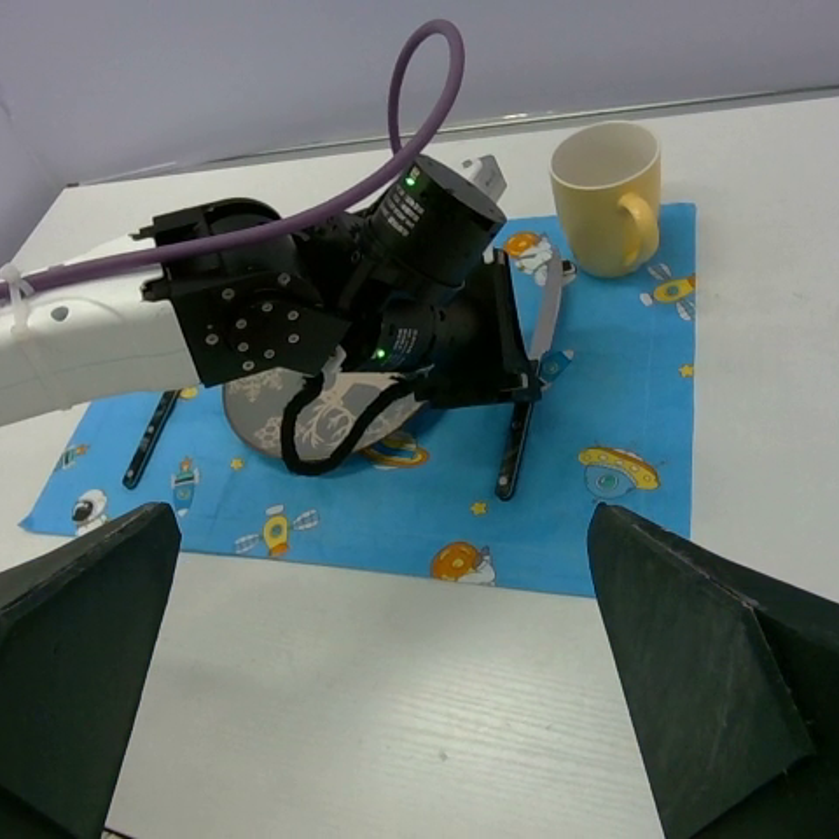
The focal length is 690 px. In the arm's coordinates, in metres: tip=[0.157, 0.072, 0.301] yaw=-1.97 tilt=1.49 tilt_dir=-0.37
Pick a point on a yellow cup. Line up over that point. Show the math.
Yellow cup: pixel (607, 193)
Going straight down, the gripper lands at: (556, 758)
Gap right in the picture ≈ 0.097 m
Gap up in the picture ≈ 0.343 m
Picture right, in the arm's axes = (cos(yaw), sin(yaw)) = (cos(-1.97), sin(-1.97)) = (-0.389, -0.921)
Picture up, in the arm's axes = (-sin(yaw), cos(yaw)) = (0.921, -0.389)
Move = gap right × picture right + gap up × picture up = 0.097 × (-0.389, -0.921) + 0.343 × (0.921, -0.389) = (0.278, -0.223) m
New position = tip + move = (0.157, 0.072) + (0.278, -0.223) = (0.435, -0.151) m
Distance to move = √(0.278² + (-0.223)²) = 0.356 m
Lined up already (within 0.02 m)? 0.356 ≥ 0.02, so no
